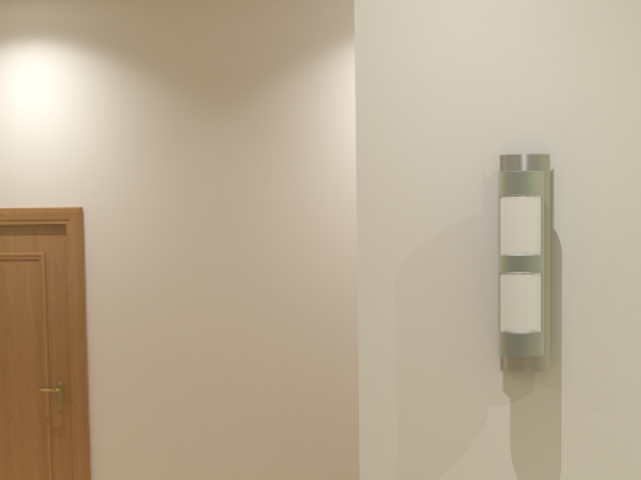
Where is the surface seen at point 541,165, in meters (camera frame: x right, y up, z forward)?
(0.59, 0.20, 3.40)

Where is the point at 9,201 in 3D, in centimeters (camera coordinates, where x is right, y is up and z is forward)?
(-174, 21, 744)

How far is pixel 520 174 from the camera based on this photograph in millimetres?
3306

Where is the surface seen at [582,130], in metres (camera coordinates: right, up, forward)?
(0.70, 0.29, 3.40)

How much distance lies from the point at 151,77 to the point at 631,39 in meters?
4.22

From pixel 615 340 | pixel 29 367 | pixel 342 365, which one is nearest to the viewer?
pixel 615 340

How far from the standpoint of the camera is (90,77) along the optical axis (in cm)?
731

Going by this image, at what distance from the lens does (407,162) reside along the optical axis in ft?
11.6

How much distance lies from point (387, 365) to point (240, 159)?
144 inches

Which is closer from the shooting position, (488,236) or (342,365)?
(488,236)

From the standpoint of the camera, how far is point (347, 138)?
22.6 feet

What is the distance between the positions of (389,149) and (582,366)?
79 cm

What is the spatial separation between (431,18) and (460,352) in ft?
2.97

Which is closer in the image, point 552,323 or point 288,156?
point 552,323

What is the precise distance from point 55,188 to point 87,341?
0.87 m

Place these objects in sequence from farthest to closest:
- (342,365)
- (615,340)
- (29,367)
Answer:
1. (29,367)
2. (342,365)
3. (615,340)

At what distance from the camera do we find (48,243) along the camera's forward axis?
7388 millimetres

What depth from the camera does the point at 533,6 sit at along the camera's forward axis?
11.3 feet

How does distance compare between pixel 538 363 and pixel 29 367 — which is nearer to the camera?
pixel 538 363

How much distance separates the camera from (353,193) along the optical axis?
271 inches

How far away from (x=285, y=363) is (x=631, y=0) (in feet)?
13.0

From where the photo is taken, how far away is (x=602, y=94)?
3.39m

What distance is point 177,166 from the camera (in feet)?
23.5
